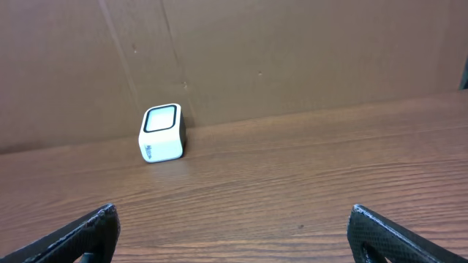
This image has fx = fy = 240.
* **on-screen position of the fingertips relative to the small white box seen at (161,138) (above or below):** below
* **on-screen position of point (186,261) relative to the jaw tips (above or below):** below
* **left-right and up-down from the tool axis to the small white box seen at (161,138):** left: 15 centimeters and down: 15 centimeters
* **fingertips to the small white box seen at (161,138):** 42 centimeters
